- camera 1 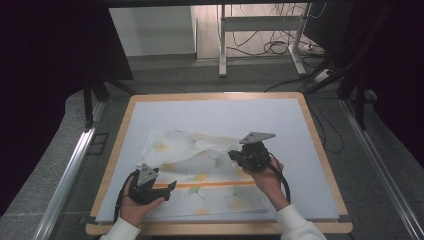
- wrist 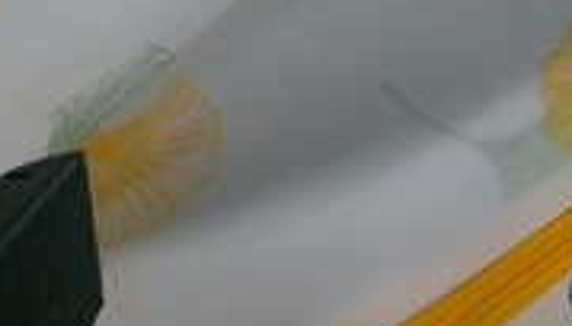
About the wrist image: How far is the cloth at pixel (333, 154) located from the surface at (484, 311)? Around 5 cm
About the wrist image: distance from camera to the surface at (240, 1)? Around 20 cm
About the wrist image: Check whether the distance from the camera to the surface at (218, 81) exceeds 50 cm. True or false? False
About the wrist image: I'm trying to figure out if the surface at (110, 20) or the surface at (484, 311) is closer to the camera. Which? The surface at (484, 311)
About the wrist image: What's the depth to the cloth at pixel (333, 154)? Around 17 cm
